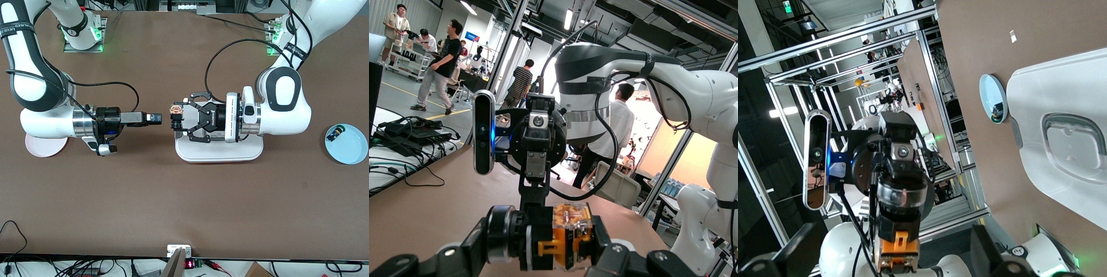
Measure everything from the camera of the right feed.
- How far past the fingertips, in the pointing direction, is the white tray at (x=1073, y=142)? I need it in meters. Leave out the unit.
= 0.19
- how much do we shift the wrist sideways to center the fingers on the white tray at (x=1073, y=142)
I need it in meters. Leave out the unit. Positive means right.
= +0.23
